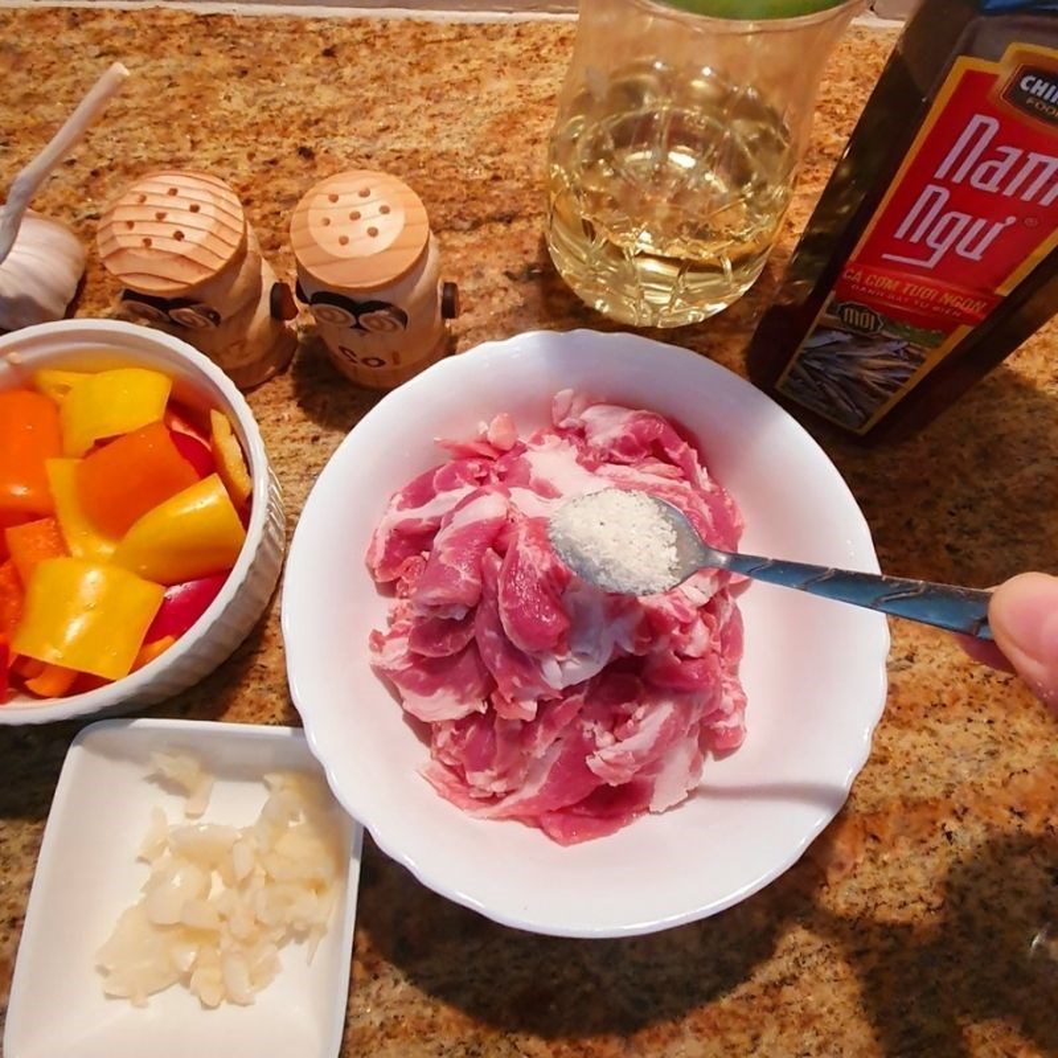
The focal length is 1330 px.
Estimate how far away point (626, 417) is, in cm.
43.9
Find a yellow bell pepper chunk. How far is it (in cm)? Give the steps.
Location: (86, 616)
Opposite edges: (19, 622), (156, 612)
Size in pixels = √((156 - 19)² + (622 - 612)²) = 137 px
True size ≈ 4.3 cm
Distance from the camera = focal length · true size / size in pixels = 1330 · 4.3 / 137 = 41.7 cm
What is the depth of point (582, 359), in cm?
44.0
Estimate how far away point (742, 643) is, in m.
0.43
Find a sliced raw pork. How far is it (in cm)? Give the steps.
Location: (550, 636)
Opposite edges: (507, 418), (602, 835)
Size in pixels = √((602 - 507)² + (835 - 418)²) = 428 px
True size ≈ 13.1 cm
Distance from the camera = focal length · true size / size in pixels = 1330 · 13.1 / 428 = 40.7 cm
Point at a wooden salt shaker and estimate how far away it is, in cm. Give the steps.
Location: (372, 278)
Opposite edges: (340, 175), (404, 381)
Size in pixels = √((404 - 340)² + (381 - 175)²) = 216 px
True size ≈ 6.9 cm
Distance from the camera = focal length · true size / size in pixels = 1330 · 6.9 / 216 = 42.5 cm
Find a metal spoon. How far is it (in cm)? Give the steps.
Location: (774, 573)
Opposite edges: (548, 529), (984, 612)
Size in pixels = √((984 - 548)² + (612 - 529)²) = 444 px
True size ≈ 12.7 cm
Distance from the camera = focal length · true size / size in pixels = 1330 · 12.7 / 444 = 38.0 cm
